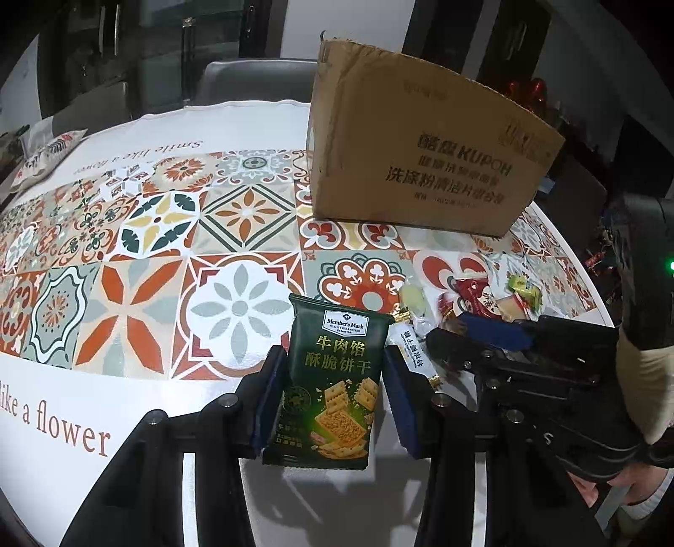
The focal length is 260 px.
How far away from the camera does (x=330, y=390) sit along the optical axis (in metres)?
0.108

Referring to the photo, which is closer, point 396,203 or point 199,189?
point 396,203

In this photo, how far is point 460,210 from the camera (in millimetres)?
223

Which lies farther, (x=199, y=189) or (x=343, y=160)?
(x=199, y=189)

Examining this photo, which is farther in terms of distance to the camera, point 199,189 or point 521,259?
point 521,259

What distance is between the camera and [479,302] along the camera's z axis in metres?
0.178

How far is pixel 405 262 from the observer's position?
8.30 inches

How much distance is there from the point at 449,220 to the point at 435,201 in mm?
34

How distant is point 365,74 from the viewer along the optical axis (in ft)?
0.388

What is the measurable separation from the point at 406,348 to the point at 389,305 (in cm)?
3.9

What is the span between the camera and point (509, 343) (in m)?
0.140

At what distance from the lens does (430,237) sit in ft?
0.784

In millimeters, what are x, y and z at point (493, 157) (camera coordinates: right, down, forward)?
(136, -110, 171)

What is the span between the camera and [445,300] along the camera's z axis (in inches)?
7.64

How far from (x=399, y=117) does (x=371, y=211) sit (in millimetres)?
90

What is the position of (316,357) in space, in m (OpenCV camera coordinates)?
(-0.007, 0.031, 0.112)

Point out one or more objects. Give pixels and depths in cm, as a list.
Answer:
- dark green cracker packet (333, 379): 11.0 cm

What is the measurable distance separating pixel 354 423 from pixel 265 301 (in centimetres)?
9.8
